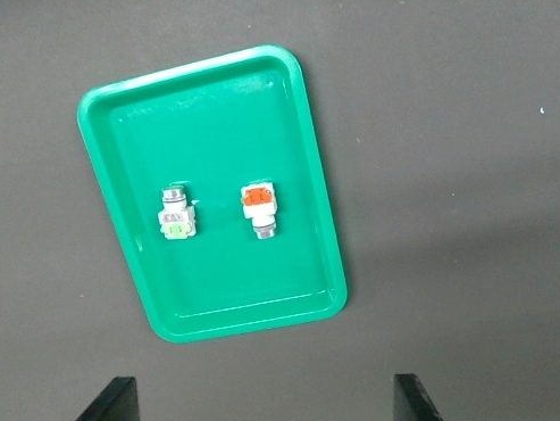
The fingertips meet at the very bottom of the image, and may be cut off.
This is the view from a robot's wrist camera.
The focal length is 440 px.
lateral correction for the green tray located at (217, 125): left
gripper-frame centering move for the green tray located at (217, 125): left: 8.2 cm, then up: 16.3 cm
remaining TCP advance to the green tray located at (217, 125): 37.2 cm
